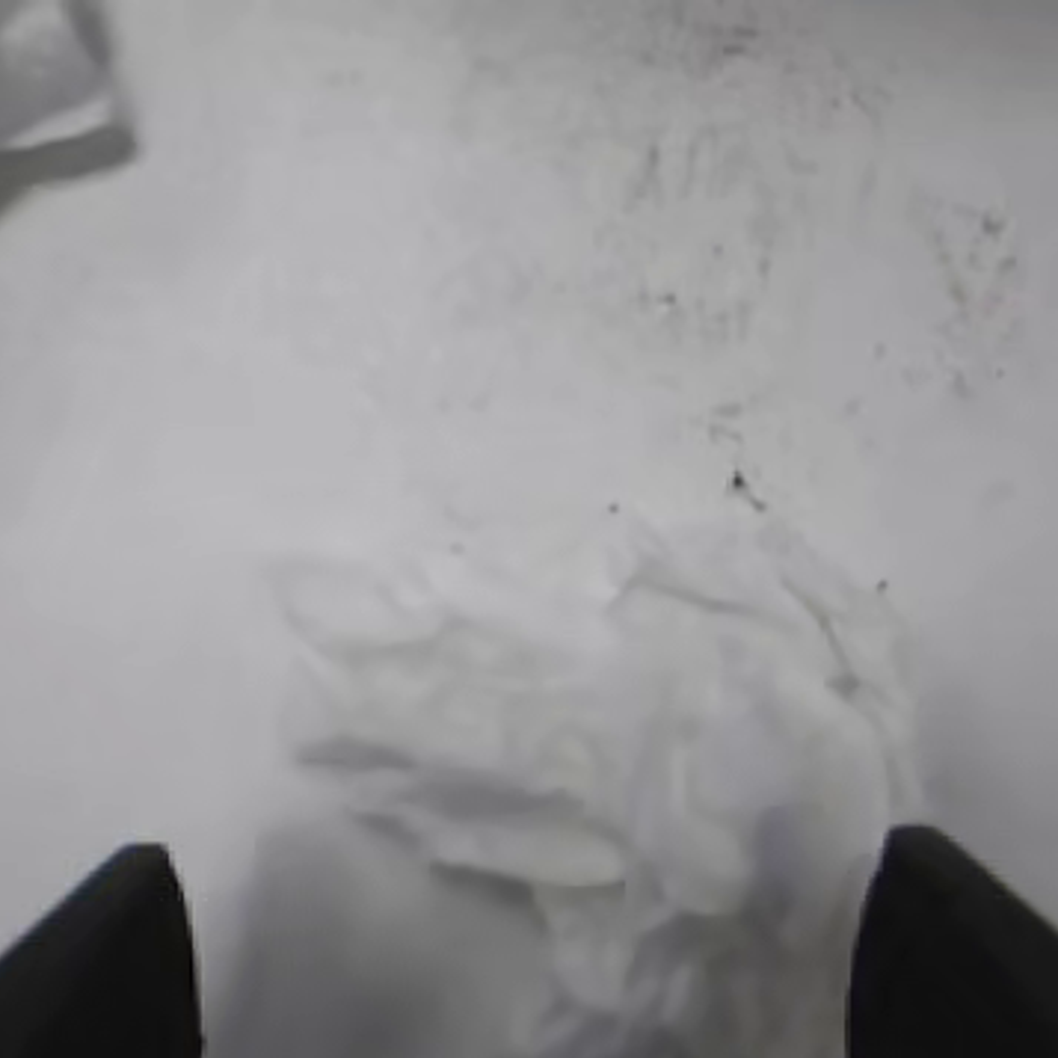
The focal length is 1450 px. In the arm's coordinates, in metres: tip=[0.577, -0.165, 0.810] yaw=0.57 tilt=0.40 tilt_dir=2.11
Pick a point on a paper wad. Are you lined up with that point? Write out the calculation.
Paper wad: pixel (614, 783)
Where the gripper would land: (524, 908)
Offset right in the picture ≈ 0.007 m
Offset up in the picture ≈ 0.013 m
Picture right, in the arm's axes = (cos(yaw), sin(yaw)) = (cos(0.57), sin(0.57)) = (0.842, 0.540)
Picture up, in the arm's axes = (-sin(yaw), cos(yaw)) = (-0.540, 0.842)
Move = offset right × picture right + offset up × picture up = 0.007 × (0.842, 0.540) + 0.013 × (-0.540, 0.842) = (-0.001, 0.015) m
New position = tip + move = (0.577, -0.165) + (-0.001, 0.015) = (0.576, -0.150) m
Distance to move = √((-0.001)² + 0.015²) = 0.015 m
Lined up (within 0.02 m)? 0.015 < 0.02, so yes
